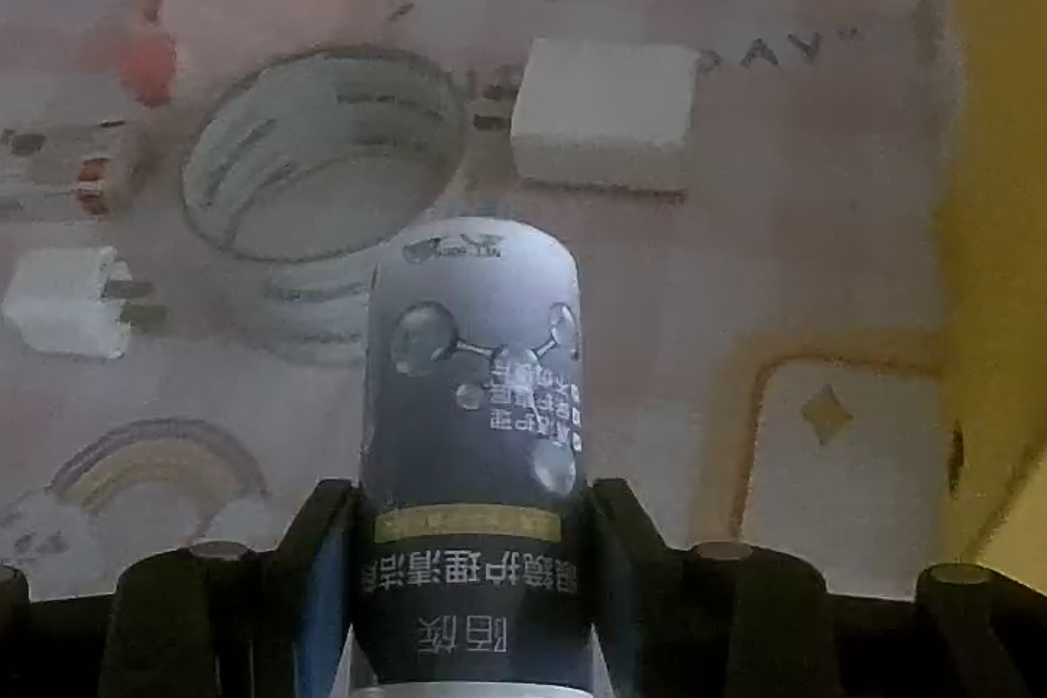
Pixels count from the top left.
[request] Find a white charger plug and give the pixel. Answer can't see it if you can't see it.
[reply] <68, 307>
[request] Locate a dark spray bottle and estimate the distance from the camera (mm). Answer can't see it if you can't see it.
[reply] <473, 444>, 127 millimetres
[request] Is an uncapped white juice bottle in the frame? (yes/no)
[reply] no
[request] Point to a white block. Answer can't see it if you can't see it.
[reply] <603, 114>
